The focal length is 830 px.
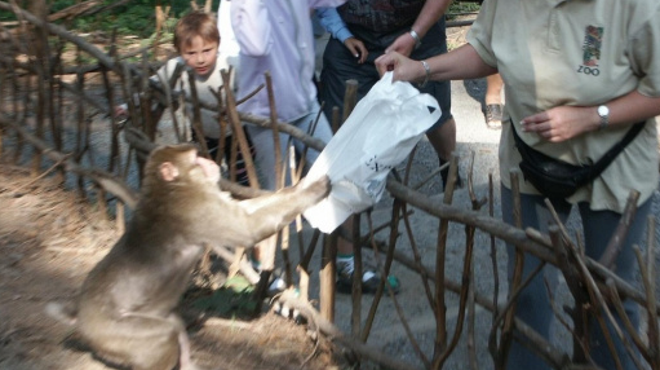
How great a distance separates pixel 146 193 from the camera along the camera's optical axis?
2.82 meters

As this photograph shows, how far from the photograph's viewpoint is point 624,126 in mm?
2382

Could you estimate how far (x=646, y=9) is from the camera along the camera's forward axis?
221 cm

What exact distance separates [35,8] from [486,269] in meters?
2.45

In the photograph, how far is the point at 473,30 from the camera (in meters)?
2.74

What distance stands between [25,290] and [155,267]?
87cm

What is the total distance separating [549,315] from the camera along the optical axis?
8.76 ft

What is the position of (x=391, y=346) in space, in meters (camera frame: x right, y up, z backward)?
(0.25, -0.66, -3.39)

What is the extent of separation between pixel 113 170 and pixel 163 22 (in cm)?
349

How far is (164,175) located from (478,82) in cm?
460

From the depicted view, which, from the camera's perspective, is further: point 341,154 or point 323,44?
point 323,44

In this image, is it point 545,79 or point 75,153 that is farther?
point 75,153

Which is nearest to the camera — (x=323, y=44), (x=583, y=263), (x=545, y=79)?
(x=583, y=263)

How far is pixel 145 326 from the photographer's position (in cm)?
275

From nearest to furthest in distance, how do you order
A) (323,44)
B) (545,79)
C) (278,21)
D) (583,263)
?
(583,263), (545,79), (278,21), (323,44)

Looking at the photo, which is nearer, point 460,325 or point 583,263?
point 583,263

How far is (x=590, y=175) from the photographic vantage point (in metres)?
2.40

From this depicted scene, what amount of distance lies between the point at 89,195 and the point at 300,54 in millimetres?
1534

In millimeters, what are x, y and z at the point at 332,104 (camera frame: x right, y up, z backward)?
(13, 423, -4341)

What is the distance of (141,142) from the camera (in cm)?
344

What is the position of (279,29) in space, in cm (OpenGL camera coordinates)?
(-22, 67, -356)

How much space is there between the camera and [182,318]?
3.22 meters

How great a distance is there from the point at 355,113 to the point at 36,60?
204cm
